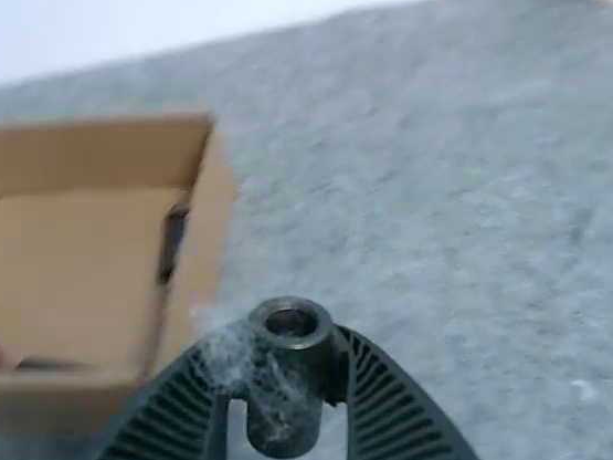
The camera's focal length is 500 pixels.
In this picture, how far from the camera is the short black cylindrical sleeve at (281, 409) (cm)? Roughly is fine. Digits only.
11
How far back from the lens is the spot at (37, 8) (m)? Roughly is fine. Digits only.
0.38
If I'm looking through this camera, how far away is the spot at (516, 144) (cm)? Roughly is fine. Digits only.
29
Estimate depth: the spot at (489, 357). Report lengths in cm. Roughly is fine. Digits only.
21
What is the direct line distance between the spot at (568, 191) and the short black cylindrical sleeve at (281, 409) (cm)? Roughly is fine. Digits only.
22
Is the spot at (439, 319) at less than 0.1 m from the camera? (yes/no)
No
